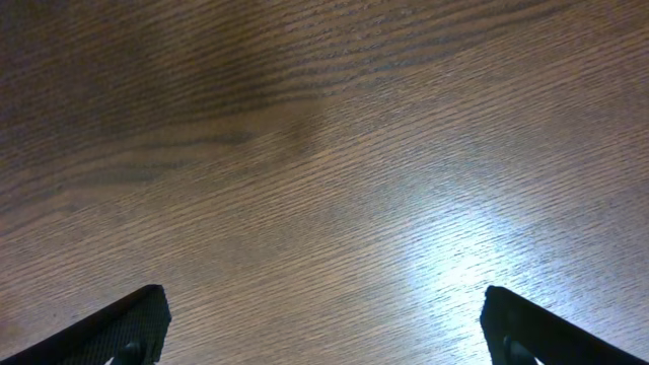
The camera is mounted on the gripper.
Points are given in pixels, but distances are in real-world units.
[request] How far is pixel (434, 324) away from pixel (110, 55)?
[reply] I get 8.8 inches.
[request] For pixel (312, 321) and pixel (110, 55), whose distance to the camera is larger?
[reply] It would be pixel (312, 321).
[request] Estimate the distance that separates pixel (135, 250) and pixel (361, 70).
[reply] Just about 6.0 inches.
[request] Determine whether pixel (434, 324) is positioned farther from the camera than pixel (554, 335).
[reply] yes
